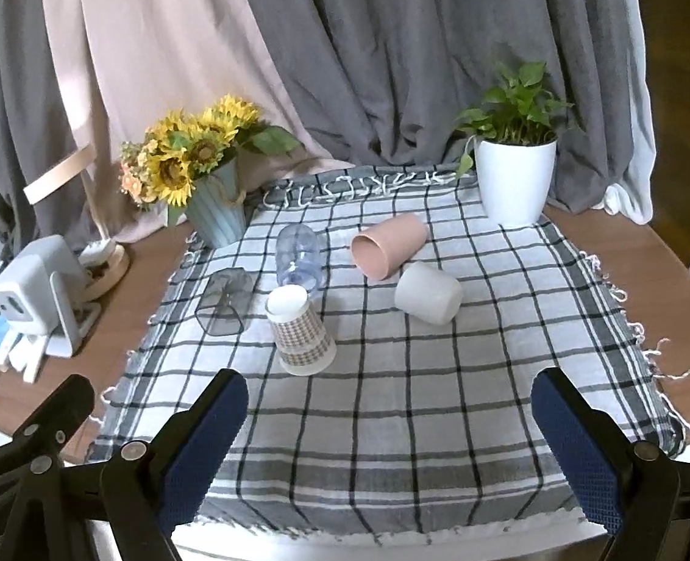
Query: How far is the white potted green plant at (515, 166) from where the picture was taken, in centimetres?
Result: Close to 50.2 cm.
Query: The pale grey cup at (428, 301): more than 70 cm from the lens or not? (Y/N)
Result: N
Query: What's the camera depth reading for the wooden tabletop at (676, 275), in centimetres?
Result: Depth: 41.4 cm.
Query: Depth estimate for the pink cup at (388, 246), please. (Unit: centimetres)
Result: About 51.1 cm.
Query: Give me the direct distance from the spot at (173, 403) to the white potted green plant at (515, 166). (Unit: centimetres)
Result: My estimate is 58.6 cm.
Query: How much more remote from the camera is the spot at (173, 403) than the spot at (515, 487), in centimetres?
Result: Something like 15.3 cm.
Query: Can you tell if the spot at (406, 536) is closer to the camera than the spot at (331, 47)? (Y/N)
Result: Y
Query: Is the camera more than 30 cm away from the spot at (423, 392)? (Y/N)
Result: Y
